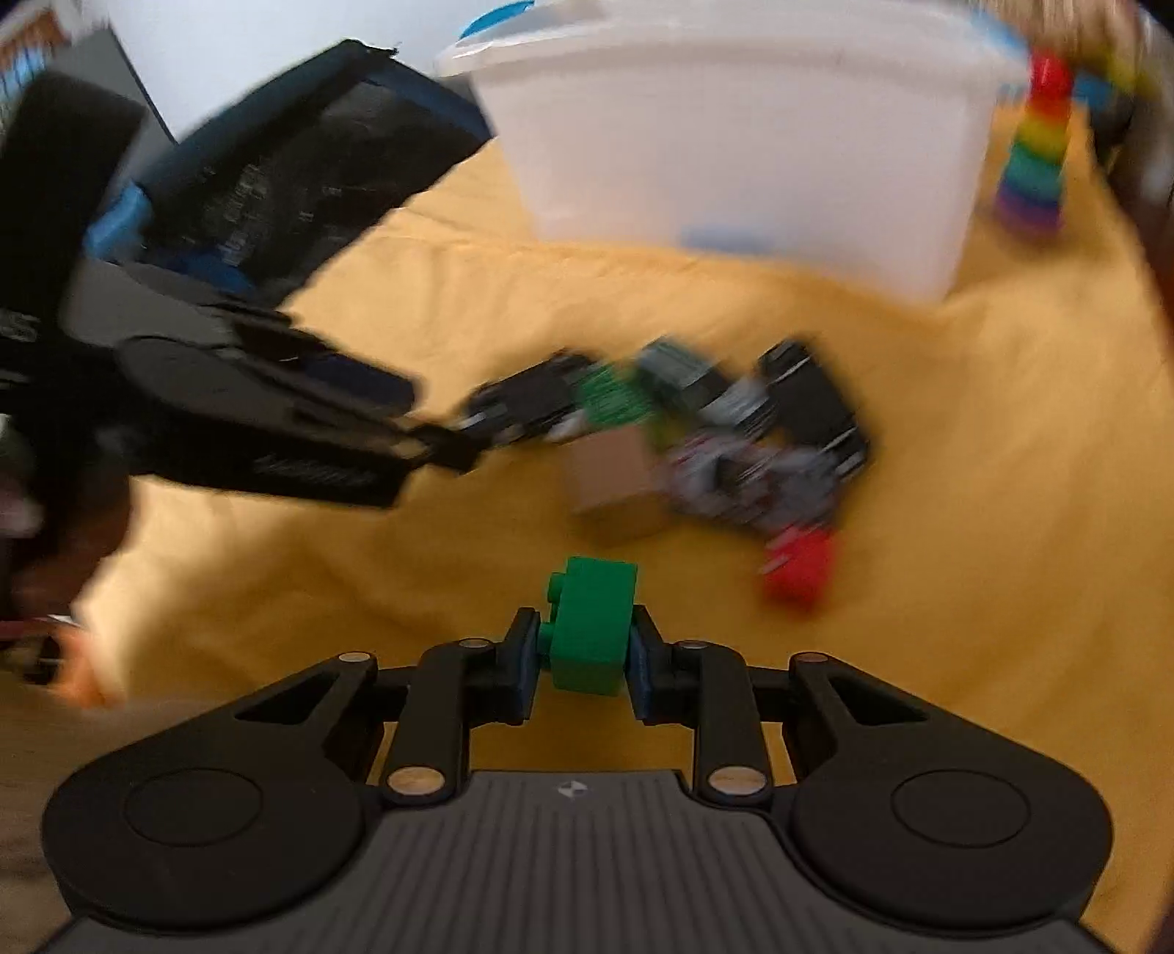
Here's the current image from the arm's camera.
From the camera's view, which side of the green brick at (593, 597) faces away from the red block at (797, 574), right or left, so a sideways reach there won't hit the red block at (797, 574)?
left
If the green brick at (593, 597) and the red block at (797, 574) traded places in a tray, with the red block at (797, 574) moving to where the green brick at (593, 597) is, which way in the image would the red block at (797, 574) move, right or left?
left
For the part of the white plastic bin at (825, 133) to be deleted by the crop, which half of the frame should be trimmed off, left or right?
right
